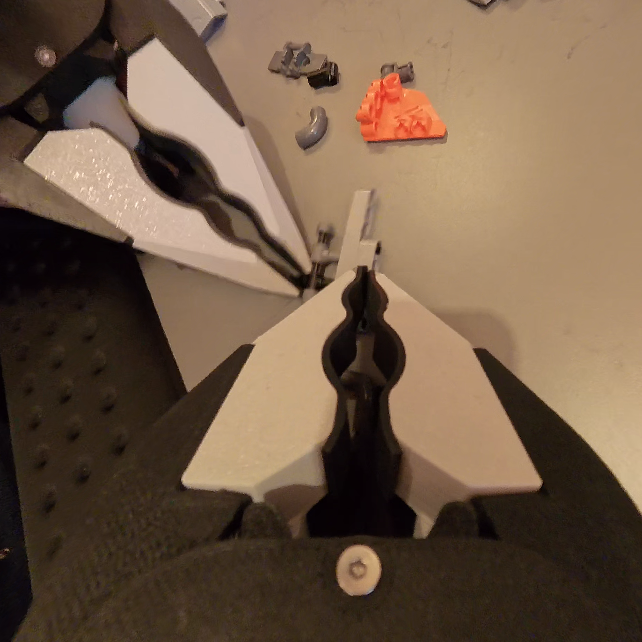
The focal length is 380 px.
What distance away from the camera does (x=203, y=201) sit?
220 millimetres

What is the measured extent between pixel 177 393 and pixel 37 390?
85mm

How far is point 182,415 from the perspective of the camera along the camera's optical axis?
80 millimetres

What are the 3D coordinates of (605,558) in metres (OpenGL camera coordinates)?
(0.041, -0.034, -0.051)

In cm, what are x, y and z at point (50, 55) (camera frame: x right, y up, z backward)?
(-8.8, 8.8, -13.3)

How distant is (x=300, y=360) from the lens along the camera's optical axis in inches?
3.58

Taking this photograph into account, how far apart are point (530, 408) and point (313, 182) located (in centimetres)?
15.0

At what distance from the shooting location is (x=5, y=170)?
5.38 inches

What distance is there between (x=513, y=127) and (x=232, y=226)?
142 mm

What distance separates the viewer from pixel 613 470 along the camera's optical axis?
105 mm

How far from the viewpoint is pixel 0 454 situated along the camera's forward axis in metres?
0.258

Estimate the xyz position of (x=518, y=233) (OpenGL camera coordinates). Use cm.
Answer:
(7.4, 3.3, -13.3)

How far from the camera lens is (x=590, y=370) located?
0.113 m

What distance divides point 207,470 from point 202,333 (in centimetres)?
13.9

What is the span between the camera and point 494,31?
6.08 inches

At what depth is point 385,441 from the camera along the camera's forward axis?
72mm
